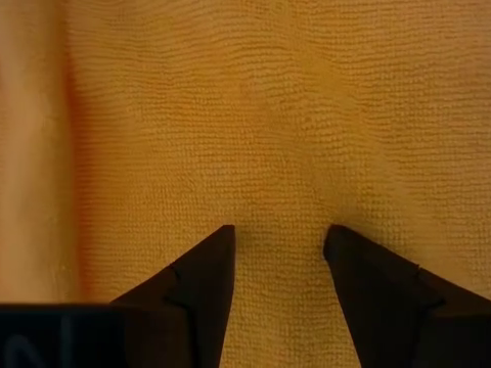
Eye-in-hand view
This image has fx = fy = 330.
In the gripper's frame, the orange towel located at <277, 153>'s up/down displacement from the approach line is 3.0 centimeters up.
